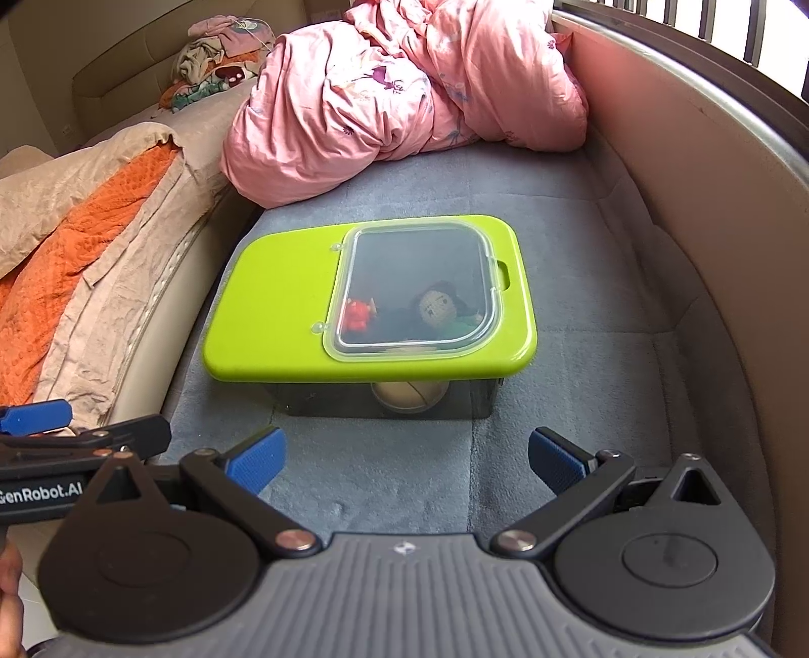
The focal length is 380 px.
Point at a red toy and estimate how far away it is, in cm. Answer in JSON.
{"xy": [358, 314], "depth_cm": 39.9}
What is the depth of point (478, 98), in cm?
68.2
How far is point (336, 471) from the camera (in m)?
0.454
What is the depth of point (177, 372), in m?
0.920
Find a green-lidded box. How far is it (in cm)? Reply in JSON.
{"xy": [383, 318], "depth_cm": 39.2}
